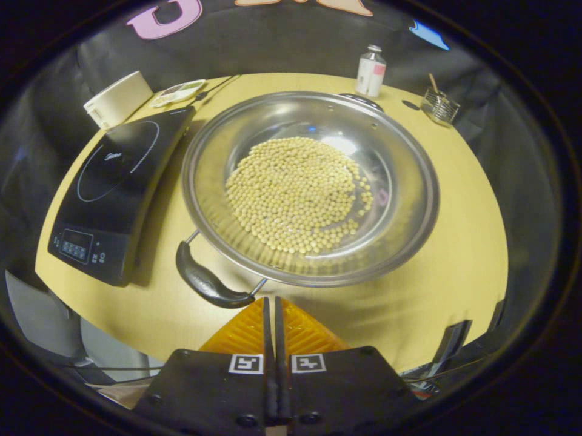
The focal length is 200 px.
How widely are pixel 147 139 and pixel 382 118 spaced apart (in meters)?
0.352

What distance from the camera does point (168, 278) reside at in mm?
184

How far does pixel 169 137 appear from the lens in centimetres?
22.8

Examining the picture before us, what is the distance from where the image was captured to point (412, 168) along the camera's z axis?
186 mm

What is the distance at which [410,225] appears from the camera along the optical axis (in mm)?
162

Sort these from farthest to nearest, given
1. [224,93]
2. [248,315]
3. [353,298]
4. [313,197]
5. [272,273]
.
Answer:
1. [224,93]
2. [313,197]
3. [353,298]
4. [272,273]
5. [248,315]

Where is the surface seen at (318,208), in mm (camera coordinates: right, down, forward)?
(31, -13, 214)

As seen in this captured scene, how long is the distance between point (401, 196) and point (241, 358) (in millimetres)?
217

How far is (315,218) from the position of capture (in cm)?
20.8

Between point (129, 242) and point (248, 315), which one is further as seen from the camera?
point (129, 242)

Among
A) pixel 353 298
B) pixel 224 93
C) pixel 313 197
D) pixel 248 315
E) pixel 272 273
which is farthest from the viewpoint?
pixel 224 93

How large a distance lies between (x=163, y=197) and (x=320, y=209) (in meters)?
0.216

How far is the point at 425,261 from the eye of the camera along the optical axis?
0.194 meters

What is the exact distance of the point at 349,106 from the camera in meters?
0.217

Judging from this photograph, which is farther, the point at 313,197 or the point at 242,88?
the point at 242,88

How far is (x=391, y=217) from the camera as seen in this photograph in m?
0.190

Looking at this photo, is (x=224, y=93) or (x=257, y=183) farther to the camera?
(x=224, y=93)

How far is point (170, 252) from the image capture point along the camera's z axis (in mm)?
199

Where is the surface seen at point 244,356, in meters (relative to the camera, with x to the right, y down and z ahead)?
(-0.017, 0.064, 0.058)

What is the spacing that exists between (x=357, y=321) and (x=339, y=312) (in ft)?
0.084

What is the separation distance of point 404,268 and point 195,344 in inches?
10.03

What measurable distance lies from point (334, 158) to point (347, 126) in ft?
0.201

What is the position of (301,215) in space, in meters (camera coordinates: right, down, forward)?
(0.011, -0.003, 0.209)
